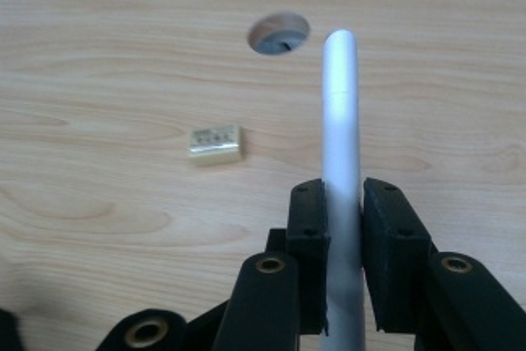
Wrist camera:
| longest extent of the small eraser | 34 millimetres |
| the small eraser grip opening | 23 millimetres |
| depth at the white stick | 84 millimetres |
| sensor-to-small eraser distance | 219 millimetres |
